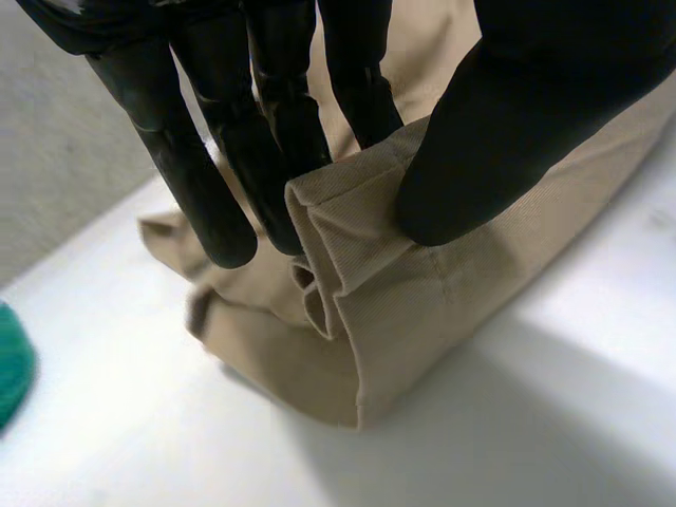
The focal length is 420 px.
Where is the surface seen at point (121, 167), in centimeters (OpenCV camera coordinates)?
(-33.8, -14.0, 64.3)

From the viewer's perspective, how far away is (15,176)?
0.581 m

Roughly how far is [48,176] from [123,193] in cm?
10.0

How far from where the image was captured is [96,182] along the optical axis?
2.070ft

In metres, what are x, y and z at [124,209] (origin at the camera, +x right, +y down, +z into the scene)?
(-0.315, -0.069, 0.605)

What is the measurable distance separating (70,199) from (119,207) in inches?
2.94

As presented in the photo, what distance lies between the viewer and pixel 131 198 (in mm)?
635

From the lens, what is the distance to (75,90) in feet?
1.919

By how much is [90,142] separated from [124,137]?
47 mm

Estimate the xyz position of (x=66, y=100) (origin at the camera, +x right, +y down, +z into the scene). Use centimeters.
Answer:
(-38.8, -22.2, 58.3)

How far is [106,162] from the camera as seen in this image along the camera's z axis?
0.629m

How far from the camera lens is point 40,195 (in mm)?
602

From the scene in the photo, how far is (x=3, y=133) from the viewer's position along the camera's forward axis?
560mm

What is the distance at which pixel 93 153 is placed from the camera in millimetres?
618

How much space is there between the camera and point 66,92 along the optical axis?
1.904 feet
